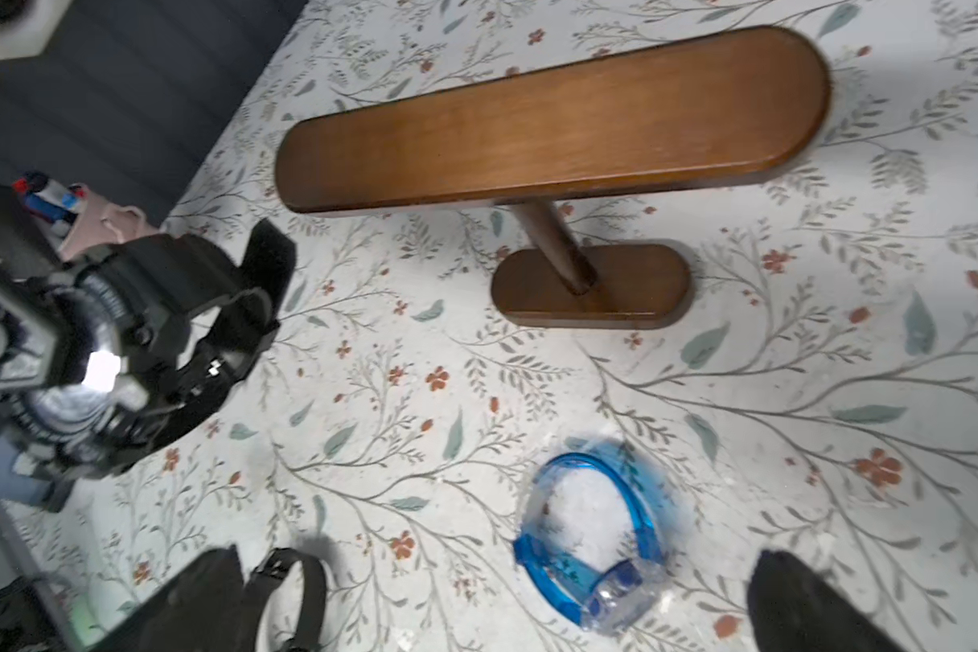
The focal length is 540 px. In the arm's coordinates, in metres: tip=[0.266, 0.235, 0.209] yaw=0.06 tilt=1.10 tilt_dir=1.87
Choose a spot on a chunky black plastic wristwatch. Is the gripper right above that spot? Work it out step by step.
Chunky black plastic wristwatch: at (146, 336)
Where the gripper would land: (688, 627)
Gap right in the image: about -0.092 m
Gap up in the image: about 0.055 m
Image right, in the arm's axes = (cos(yaw), sin(yaw)) = (cos(0.06), sin(0.06)) = (0.998, 0.060)
Image up, in the arm's axes = (-sin(yaw), cos(yaw)) = (-0.060, 0.998)
Move = gap right * image right + gap up * image up = -0.092 * (0.998, 0.060) + 0.055 * (-0.060, 0.998) = (-0.095, 0.049) m
New position = tip + move = (0.266, 0.235) + (-0.095, 0.049) = (0.171, 0.284) m
Distance to move = sqrt((-0.095)^2 + 0.049^2) = 0.107 m
Lined up (within 0.02 m)? 0.107 >= 0.02, so no
